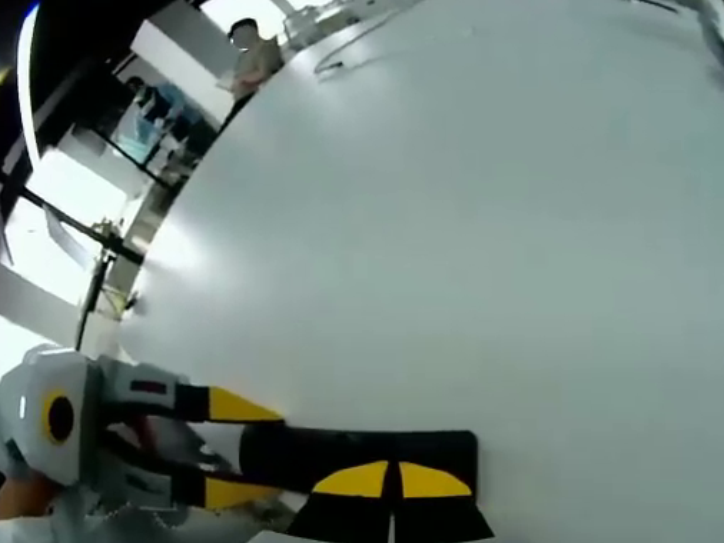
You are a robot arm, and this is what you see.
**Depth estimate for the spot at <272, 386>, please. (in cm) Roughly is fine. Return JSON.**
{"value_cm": 19}

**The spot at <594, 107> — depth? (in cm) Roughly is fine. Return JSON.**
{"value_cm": 16}

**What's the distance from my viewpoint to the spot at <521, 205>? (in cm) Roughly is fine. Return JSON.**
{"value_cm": 16}

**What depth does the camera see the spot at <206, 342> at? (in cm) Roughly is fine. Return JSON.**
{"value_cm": 27}

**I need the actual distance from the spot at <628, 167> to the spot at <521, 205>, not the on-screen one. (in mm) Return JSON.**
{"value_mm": 83}

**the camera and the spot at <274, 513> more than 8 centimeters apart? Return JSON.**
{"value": true}

